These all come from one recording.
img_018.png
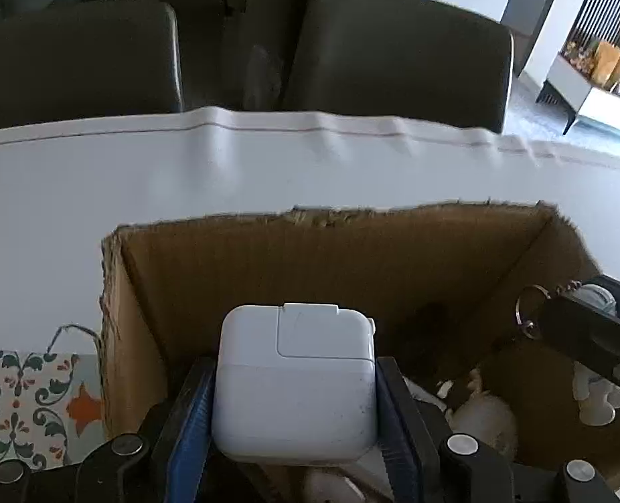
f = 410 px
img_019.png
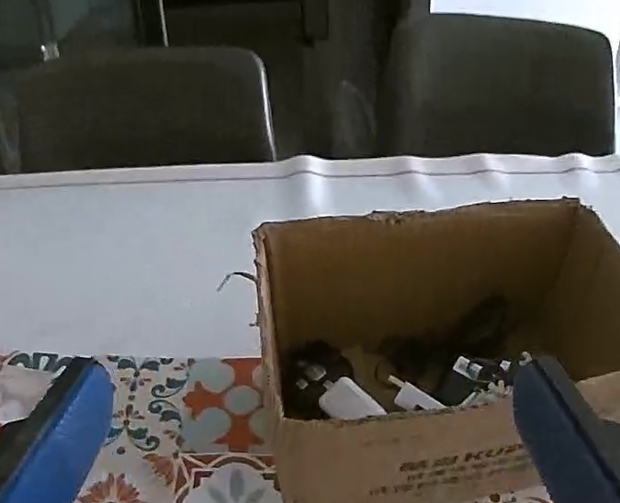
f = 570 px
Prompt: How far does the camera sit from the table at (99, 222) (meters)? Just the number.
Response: 0.618

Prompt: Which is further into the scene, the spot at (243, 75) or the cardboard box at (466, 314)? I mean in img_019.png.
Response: spot at (243, 75)

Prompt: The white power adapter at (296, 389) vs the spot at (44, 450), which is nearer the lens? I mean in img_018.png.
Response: white power adapter at (296, 389)

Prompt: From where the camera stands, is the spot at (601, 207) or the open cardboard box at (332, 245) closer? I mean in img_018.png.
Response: open cardboard box at (332, 245)

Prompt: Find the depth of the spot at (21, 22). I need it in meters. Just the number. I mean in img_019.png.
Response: 1.450

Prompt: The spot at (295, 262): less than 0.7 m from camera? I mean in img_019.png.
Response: Yes.

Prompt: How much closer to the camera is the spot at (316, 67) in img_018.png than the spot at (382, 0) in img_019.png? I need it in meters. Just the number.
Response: 0.944

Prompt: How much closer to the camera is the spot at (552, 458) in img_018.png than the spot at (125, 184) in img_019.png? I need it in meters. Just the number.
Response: 0.464

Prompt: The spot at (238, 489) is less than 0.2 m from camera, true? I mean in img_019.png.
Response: No.

